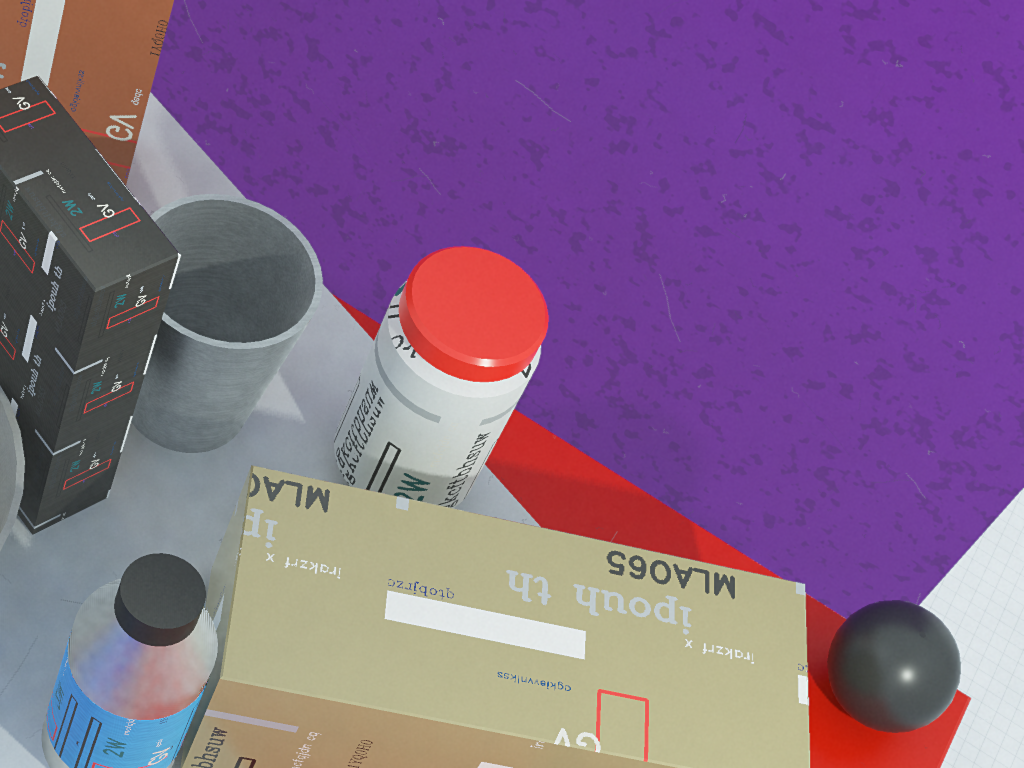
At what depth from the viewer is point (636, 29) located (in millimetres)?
1207

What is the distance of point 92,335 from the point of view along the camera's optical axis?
81.8 cm

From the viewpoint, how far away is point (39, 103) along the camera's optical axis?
834 millimetres

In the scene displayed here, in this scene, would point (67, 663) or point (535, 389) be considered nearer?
point (67, 663)

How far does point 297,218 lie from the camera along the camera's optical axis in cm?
143.4

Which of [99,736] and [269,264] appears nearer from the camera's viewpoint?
[99,736]

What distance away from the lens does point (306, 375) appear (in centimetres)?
100.9

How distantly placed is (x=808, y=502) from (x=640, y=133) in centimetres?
27.1

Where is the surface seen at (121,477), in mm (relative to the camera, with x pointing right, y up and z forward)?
(-163, -39, 951)

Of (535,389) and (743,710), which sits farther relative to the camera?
(535,389)

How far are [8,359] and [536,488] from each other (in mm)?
254

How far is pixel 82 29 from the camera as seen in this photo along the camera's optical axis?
92.5cm

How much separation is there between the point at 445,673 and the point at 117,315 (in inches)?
7.04

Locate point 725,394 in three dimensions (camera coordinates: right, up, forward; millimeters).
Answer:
(127, -6, 1358)

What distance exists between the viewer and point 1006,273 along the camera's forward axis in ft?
3.934

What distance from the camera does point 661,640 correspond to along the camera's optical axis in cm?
88.5

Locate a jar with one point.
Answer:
[442,377]

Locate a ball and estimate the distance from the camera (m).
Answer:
(894, 666), 0.953 m

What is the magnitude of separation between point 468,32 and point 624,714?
1.702ft
